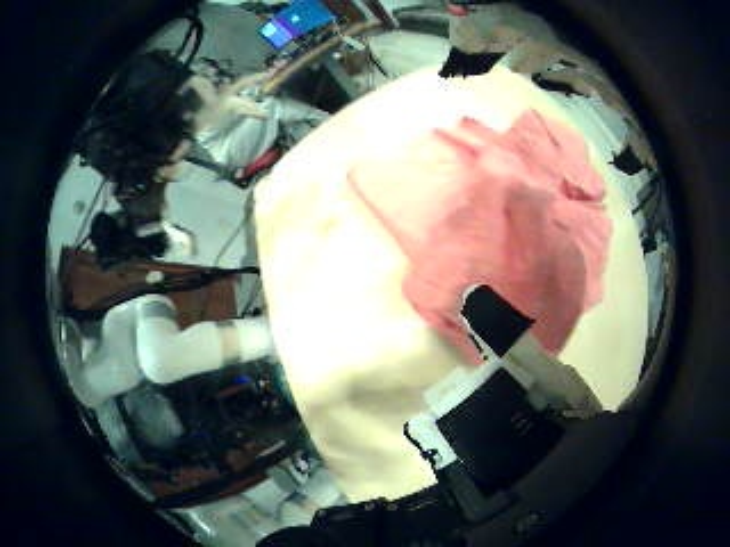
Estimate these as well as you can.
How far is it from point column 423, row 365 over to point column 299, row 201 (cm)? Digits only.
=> 36.2
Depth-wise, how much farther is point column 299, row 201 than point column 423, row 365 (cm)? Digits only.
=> 13.7
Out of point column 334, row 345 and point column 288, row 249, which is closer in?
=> point column 334, row 345
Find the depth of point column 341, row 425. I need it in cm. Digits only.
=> 23.9
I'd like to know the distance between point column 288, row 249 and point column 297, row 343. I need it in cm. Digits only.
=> 18.4
